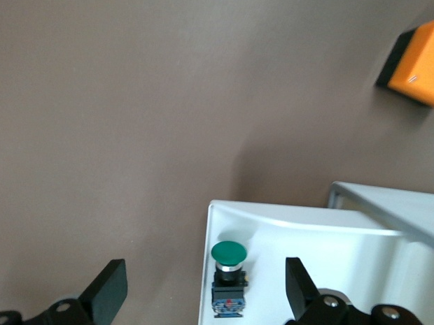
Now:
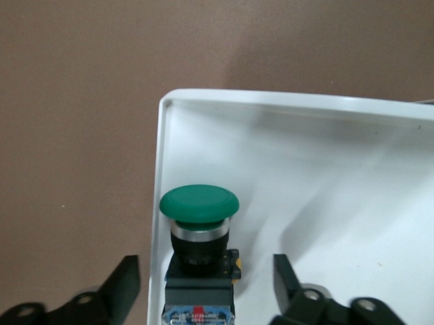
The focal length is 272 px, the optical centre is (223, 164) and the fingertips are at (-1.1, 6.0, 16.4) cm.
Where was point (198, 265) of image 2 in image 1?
[229, 281]
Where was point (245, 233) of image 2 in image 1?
[248, 262]
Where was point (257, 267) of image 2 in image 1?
[255, 278]
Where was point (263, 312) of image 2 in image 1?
[257, 298]
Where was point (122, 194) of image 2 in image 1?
[173, 233]
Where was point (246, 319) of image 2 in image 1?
[250, 303]
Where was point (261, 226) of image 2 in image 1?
[256, 259]
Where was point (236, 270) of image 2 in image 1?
[245, 282]
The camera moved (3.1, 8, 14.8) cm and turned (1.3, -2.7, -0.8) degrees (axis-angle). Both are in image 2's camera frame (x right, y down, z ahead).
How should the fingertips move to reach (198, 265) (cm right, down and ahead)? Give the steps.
In image 1: (229, 281)
Lens distortion: small
With the camera's turn undone = (229, 281) rotated by (-1.3, 2.7, 0.8) degrees = (240, 289)
Parallax in x = 240 − 198 = 42 px
Pixels from centre = 240 − 223 = 17 px
Depth = (focal length × move right − pixels from centre × move ahead) / parallax = (272 × 3.1 − 17 × 14.8) / 42 = (843.2 − 251.6) / 42 = 591.6 / 42 = 14.1 cm
Right of the camera = (x − centre x) × depth / focal length = (198 − 223) × 14.1 / 272 = -1.3 cm
Down from the camera = (y − centre y) × depth / focal length = (265 − 164) × 14.1 / 272 = 5.2 cm
Offset = (right, down, depth) − fingertips = (-1.3, 5.2, 14.1) − (-1.1, 6.0, 16.4) = (-0.2, -0.8, -2.3) cm
Would the fingertips close on that exact spot? yes
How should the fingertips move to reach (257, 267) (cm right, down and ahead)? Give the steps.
In image 1: (255, 278)
Lens distortion: small
With the camera's turn undone = (255, 278) rotated by (-1.3, 2.7, 0.8) degrees = (267, 287)
Parallax in y = 287 − 267 = 20 px
Pixels from centre = 287 − 164 = 123 px
Depth = (focal length × move down − pixels from centre × move ahead) / parallax = (272 × 8 − 123 × 14.8) / 20 = (2176 − 1820.4) / 20 = 355.6 / 20 = 17.8 cm
Right of the camera = (x − centre x) × depth / focal length = (257 − 223) × 17.8 / 272 = 2.2 cm
Down from the camera = (y − centre y) × depth / focal length = (267 − 164) × 17.8 / 272 = 6.7 cm
Offset = (right, down, depth) − fingertips = (2.2, 6.7, 17.8) − (-1.1, 6.0, 16.4) = (3.3, 0.7, 1.4) cm
Would the fingertips close on that exact spot? maybe
